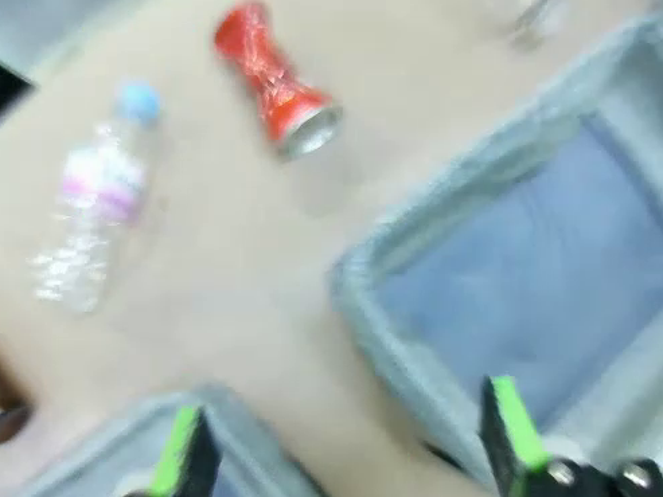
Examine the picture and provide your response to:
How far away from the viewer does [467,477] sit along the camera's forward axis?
0.310 m

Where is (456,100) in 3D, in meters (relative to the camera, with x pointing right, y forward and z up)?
(0.099, 0.367, 0.118)

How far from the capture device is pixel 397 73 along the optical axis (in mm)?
372

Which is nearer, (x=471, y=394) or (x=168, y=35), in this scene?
(x=471, y=394)

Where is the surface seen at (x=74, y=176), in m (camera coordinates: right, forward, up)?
(-0.177, 0.303, 0.052)

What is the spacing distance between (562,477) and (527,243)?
27.1cm

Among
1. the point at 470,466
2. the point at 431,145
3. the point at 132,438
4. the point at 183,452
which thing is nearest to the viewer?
the point at 183,452

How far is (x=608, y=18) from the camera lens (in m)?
0.385

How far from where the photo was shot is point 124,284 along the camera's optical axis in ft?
1.120

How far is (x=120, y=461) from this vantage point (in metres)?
0.301

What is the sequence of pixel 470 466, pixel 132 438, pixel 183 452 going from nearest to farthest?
pixel 183 452 < pixel 470 466 < pixel 132 438

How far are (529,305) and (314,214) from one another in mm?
168

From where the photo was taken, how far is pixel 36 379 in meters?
0.326

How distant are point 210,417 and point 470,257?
20.4cm

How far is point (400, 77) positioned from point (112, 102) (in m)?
0.241

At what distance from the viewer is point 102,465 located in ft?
0.982

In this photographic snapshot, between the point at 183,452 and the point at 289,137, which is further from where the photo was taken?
the point at 289,137

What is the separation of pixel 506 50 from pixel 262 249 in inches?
10.36

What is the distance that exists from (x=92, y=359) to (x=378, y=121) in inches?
11.13

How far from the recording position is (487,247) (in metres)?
0.337

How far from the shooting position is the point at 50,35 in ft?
4.300

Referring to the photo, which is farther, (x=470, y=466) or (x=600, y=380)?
(x=600, y=380)

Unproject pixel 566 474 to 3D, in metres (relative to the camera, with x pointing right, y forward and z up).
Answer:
(0.052, 0.089, -0.048)
